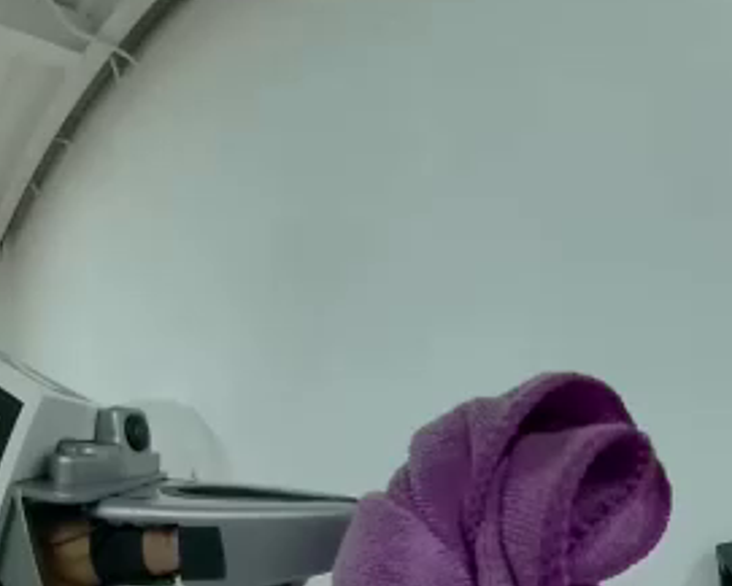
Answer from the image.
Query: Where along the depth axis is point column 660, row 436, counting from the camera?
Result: 42.8 centimetres
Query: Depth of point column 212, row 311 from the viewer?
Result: 102.4 centimetres
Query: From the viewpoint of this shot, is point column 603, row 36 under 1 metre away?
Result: Yes
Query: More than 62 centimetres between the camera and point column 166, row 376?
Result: Yes
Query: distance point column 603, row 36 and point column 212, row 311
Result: 97.4 centimetres
